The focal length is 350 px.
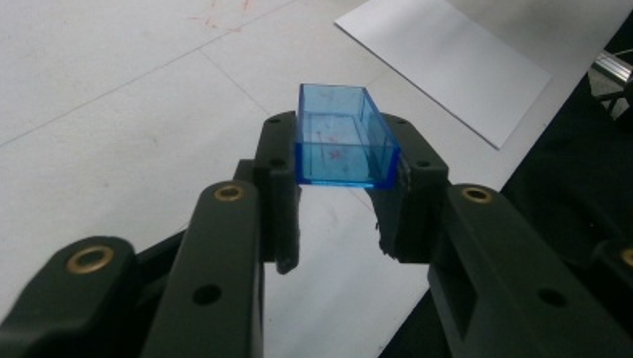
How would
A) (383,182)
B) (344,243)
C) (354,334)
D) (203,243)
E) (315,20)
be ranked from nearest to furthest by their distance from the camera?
1. (203,243)
2. (383,182)
3. (354,334)
4. (344,243)
5. (315,20)

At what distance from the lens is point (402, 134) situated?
0.337ft

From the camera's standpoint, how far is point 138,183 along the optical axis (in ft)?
0.575

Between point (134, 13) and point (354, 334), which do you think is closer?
point (354, 334)

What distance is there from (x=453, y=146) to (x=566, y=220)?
89 mm

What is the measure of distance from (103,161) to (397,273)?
0.162m

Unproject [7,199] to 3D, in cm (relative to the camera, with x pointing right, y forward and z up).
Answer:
(-14.5, 15.9, -1.0)

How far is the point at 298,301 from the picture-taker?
164 millimetres

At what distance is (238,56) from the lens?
0.750 feet

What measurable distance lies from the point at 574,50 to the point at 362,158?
1.056 ft

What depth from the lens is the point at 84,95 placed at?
0.632 feet

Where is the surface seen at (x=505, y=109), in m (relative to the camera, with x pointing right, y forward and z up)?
(0.136, 0.252, 0.050)

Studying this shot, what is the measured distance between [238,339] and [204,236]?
0.023 m

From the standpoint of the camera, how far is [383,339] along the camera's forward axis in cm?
16.4

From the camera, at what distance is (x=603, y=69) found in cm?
127.5

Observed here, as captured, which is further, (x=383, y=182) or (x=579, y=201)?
(x=579, y=201)

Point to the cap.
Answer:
[343, 140]

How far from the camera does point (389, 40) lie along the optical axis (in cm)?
26.3
